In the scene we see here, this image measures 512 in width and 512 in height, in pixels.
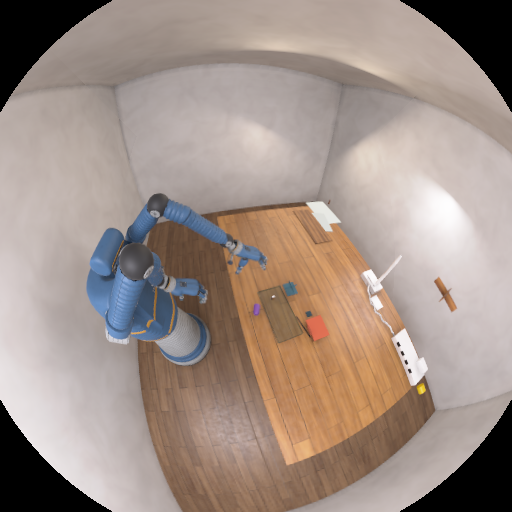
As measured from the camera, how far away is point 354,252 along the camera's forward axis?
1658mm

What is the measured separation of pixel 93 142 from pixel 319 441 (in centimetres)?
317.5

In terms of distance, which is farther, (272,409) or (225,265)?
(225,265)

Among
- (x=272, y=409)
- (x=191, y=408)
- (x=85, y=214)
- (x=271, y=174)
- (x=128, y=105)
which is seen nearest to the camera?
(x=272, y=409)

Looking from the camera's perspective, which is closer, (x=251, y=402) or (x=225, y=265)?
(x=251, y=402)

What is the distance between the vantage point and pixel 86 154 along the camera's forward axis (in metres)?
0.938

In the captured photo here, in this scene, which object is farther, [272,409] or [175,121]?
[175,121]

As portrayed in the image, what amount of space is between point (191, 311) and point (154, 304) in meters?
1.170

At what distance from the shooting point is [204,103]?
5.666ft

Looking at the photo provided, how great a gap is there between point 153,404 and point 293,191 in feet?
13.288

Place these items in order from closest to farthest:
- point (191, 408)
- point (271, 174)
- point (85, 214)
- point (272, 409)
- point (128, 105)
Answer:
1. point (272, 409)
2. point (85, 214)
3. point (191, 408)
4. point (128, 105)
5. point (271, 174)

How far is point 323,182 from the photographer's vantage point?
324.6 centimetres

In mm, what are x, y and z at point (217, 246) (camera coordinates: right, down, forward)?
(-589, -145, 2660)

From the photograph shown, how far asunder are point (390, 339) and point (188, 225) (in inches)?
65.70

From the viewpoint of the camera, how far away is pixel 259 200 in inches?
130.59

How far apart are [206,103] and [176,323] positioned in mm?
2667

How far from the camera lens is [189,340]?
1.346 m

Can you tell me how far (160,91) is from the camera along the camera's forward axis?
1.370 meters

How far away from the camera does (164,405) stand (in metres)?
1.195

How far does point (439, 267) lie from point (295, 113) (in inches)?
116.65

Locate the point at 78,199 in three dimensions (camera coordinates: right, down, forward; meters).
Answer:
(-1.559, -0.496, 0.930)

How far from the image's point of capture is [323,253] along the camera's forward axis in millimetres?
1625

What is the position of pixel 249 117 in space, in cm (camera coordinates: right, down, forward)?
(-9.6, -205.5, 206.2)
